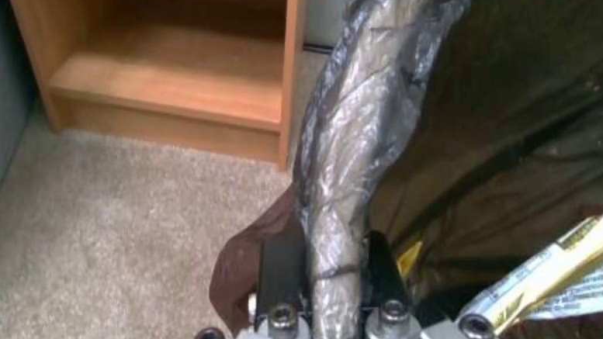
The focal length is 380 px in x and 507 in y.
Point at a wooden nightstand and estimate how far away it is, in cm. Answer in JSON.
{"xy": [177, 46], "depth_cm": 66.7}
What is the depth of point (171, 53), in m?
0.653
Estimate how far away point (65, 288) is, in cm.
45.7
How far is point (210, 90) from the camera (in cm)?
60.9
